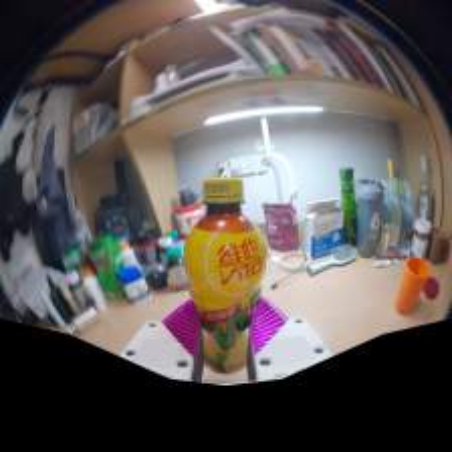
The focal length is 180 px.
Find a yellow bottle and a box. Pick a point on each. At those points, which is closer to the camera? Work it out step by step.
Yellow bottle: at (224, 257), depth ≈ 8.5 cm
Box: at (323, 222), depth ≈ 43.7 cm
Comparison: 8.5 < 43.7
Closer to the camera: yellow bottle
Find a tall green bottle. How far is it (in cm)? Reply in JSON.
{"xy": [348, 184], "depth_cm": 42.9}
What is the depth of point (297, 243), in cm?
53.1
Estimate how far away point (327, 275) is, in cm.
38.0
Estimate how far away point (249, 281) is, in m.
0.091
